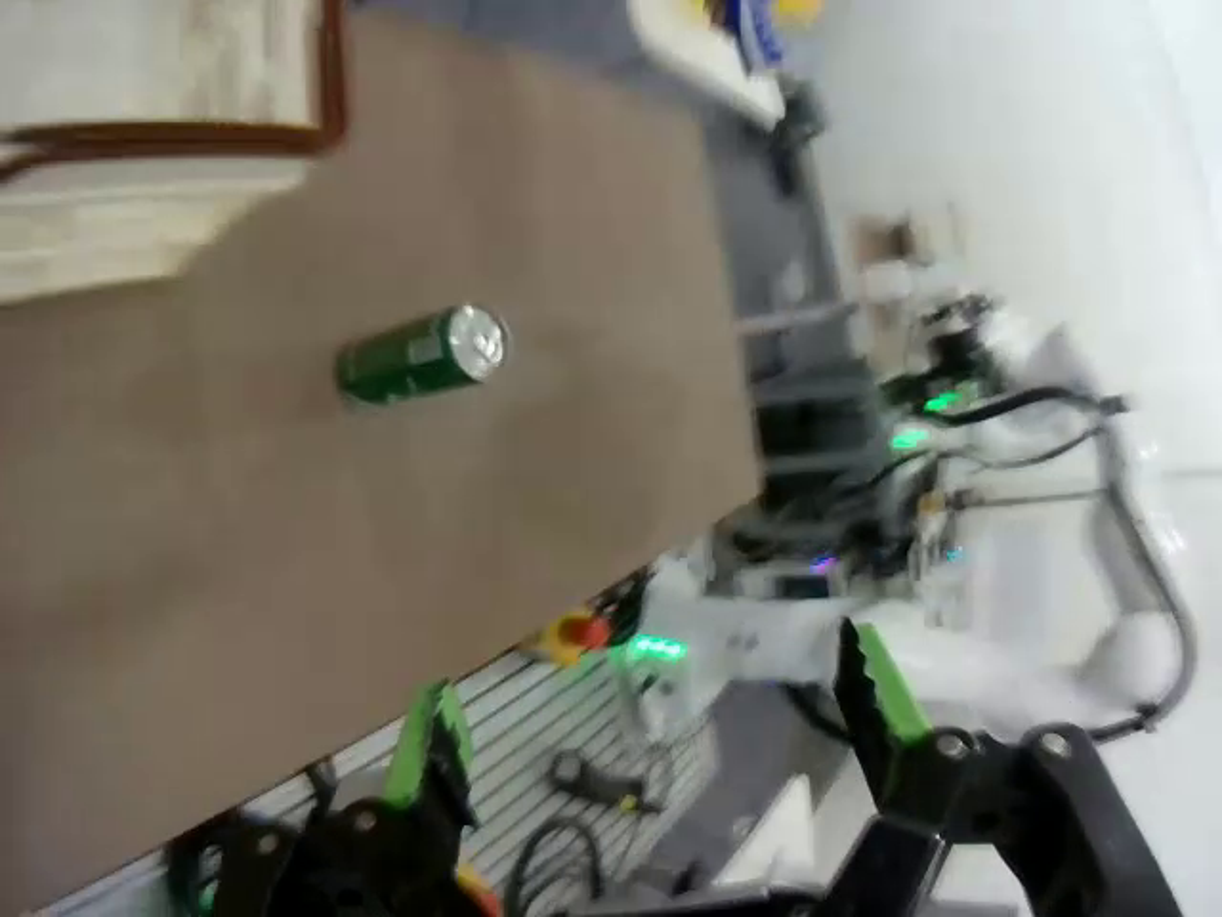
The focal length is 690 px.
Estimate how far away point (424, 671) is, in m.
0.525
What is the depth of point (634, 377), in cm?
78.9
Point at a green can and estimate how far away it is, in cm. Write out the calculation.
Location: (422, 356)
Endpoints: (410, 320), (431, 392)
Span in the image = sqrt((431 - 410)^2 + (392 - 320)^2) = 75 px
Physical span ≈ 4.9 cm
Depth = focal length * physical span / span in the image = 690 * 4.9 / 75 = 45.1 cm
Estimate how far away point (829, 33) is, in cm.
337.3
